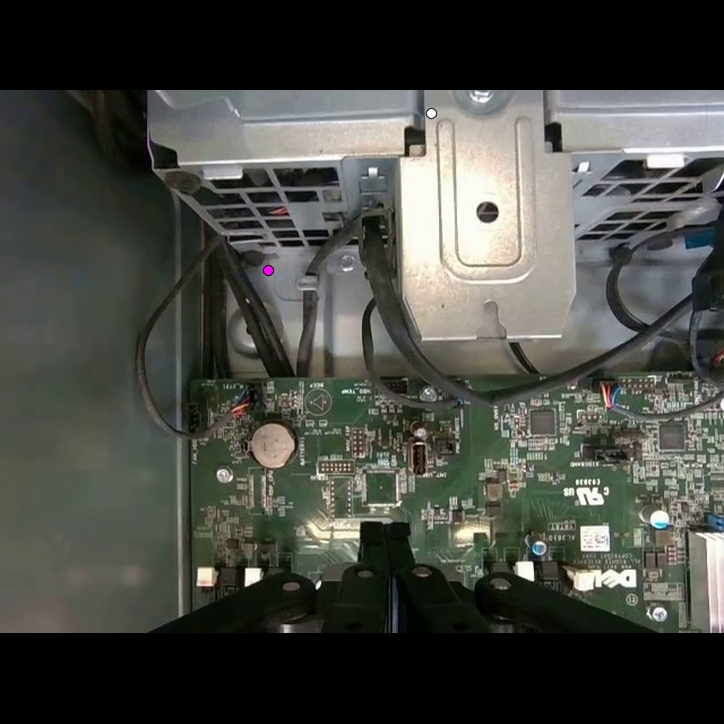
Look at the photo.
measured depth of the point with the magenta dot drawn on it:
22.6 centimeters
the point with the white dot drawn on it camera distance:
12.6 centimeters
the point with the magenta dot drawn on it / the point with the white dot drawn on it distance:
12.2 centimeters
